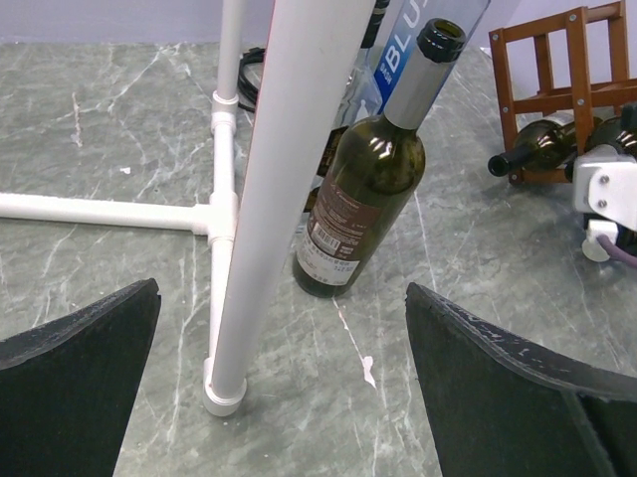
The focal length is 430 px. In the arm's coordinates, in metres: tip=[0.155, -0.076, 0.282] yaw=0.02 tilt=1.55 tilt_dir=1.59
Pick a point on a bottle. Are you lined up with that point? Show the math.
Bottle: pixel (374, 176)
Where the gripper would land if it went straight down: (213, 456)
Offset right in the picture: about 0.084 m
Offset up in the picture: about 0.165 m
Picture right, in the arm's axes = (cos(yaw), sin(yaw)) = (cos(0.02), sin(0.02)) = (1.000, 0.020)
Picture up, in the arm's axes = (-sin(yaw), cos(yaw)) = (-0.020, 1.000)
Move = offset right * picture right + offset up * picture up = 0.084 * (1.000, 0.020) + 0.165 * (-0.020, 1.000) = (0.081, 0.167) m
New position = tip + move = (0.155, -0.076) + (0.081, 0.167) = (0.236, 0.091) m
Distance to move = sqrt(0.081^2 + 0.167^2) = 0.186 m
Lined up (within 0.02 m)? 0.186 >= 0.02, so no
